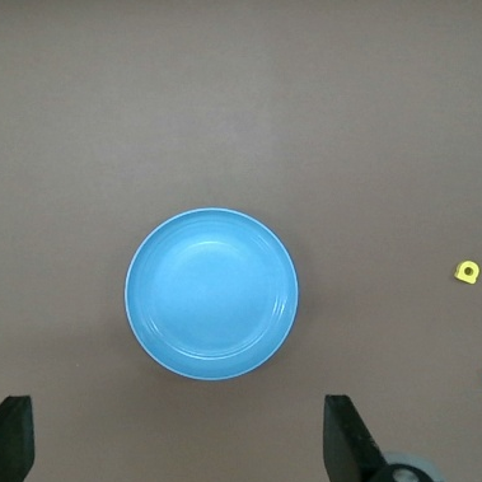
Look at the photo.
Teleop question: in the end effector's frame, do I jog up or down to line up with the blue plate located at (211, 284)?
down
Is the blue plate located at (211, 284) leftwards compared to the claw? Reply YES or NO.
NO
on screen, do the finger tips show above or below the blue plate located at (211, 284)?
below
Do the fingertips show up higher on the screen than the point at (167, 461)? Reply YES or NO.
YES
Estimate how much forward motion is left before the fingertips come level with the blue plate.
roughly 41.3 cm
